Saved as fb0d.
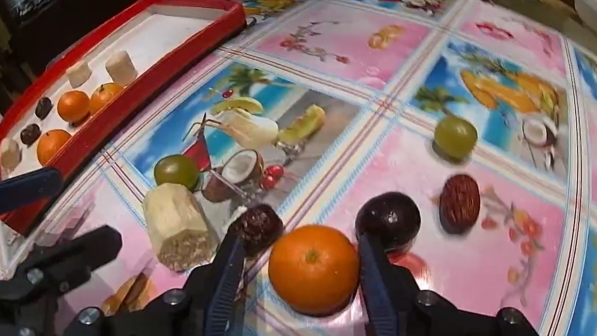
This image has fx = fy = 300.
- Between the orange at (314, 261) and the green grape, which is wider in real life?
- the orange
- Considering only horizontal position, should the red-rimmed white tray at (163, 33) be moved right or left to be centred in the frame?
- right
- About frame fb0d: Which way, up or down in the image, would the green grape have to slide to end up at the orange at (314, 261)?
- down
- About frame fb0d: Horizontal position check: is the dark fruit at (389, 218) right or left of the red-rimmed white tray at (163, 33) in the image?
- right
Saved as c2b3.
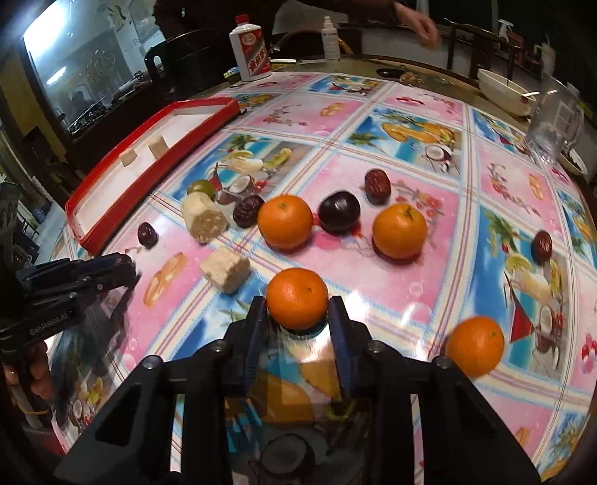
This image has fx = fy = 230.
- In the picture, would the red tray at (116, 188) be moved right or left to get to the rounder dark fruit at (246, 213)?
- right
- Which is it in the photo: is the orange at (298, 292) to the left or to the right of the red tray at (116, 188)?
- right
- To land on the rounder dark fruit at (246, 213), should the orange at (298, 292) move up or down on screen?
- up
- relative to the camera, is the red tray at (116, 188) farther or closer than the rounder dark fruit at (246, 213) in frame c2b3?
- farther
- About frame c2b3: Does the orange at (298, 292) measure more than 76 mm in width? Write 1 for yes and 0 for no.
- 0
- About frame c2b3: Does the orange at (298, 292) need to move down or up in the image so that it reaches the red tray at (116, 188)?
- up
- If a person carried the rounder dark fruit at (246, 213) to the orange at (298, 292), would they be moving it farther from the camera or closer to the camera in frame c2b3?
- closer
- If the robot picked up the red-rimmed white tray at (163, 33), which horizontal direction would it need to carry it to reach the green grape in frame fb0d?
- right
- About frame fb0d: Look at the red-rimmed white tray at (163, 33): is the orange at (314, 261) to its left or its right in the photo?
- right
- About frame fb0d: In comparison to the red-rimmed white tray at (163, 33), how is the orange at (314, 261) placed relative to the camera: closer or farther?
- closer
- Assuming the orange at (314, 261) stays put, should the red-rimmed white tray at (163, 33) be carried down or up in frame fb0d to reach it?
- down
